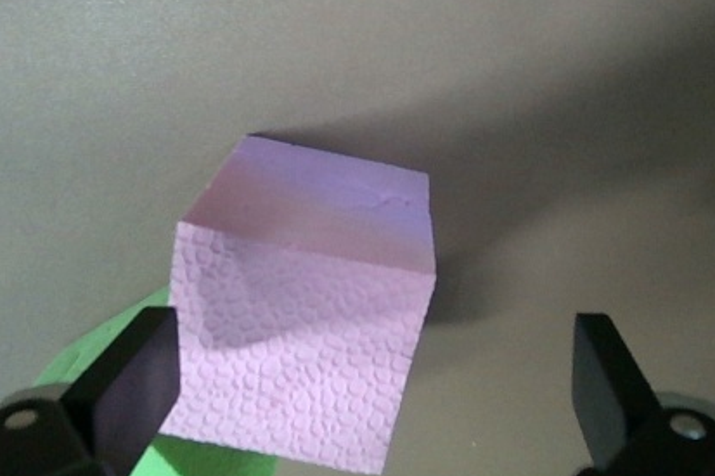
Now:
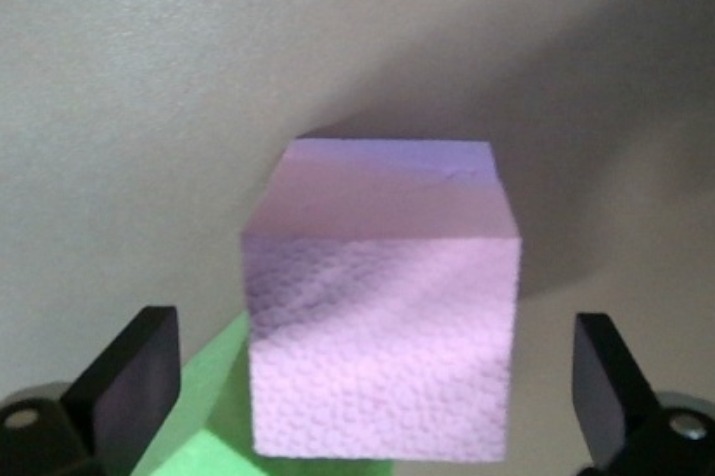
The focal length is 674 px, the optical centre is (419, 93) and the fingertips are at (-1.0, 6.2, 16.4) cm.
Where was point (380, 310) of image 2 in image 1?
[295, 317]
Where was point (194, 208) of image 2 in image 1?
[136, 181]
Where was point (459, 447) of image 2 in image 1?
[342, 456]
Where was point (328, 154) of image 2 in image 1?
[275, 158]
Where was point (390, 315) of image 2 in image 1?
[303, 323]
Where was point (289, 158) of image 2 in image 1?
[238, 154]
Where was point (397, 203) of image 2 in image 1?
[331, 219]
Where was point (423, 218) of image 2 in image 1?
[352, 239]
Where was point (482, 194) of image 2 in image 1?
[411, 226]
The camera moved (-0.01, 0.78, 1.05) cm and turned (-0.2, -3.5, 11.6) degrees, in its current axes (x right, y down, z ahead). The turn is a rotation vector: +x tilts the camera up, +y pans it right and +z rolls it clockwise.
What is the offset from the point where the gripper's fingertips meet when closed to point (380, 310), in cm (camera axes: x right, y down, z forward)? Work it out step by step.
Same point in image 1: (295, 317)
Lens distortion: small
Without the rotation = (295, 317) rotated by (0.2, 3.5, -11.6) degrees = (384, 329)
Shift in y = 329 - 310 = 19 px
Pixels from centre = 329 - 93 = 236 px
Depth = (focal length × move down - pixels from centre × move ahead) / shift = (674 × 0.78 - 236 × 1.05) / 19 = (525.72 - 247.8) / 19 = 277.92 / 19 = 14.6 cm
Right of the camera = (x - centre x) × depth / focal length = (380 - 419) × 14.6 / 674 = -0.8 cm
Down from the camera = (y - centre y) × depth / focal length = (310 - 93) × 14.6 / 674 = 4.7 cm
Offset = (right, down, depth) - fingertips = (-0.8, 4.7, 14.6) - (-1.0, 6.2, 16.4) = (0.2, -1.5, -1.8) cm
Between the fingers? maybe
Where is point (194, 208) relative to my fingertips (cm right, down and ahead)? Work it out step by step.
Same point in image 1: (136, 181)
Lens distortion: small
Without the rotation = (136, 181) rotated by (0.2, 3.5, -11.6) degrees = (206, 226)
Shift in y = 226 - 208 = 18 px
Pixels from centre = 226 - 93 = 133 px
Depth = (focal length × move down - pixels from centre × move ahead) / shift = (674 × 0.78 - 133 × 1.05) / 18 = (525.72 - 139.65) / 18 = 386.07 / 18 = 21.4 cm
Right of the camera = (x - centre x) × depth / focal length = (194 - 419) × 21.4 / 674 = -7.1 cm
Down from the camera = (y - centre y) × depth / focal length = (208 - 93) × 21.4 / 674 = 3.7 cm
Offset = (right, down, depth) - fingertips = (-7.1, 3.7, 21.4) - (-1.0, 6.2, 16.4) = (-6.1, -2.5, 5.0) cm
Between the fingers? no
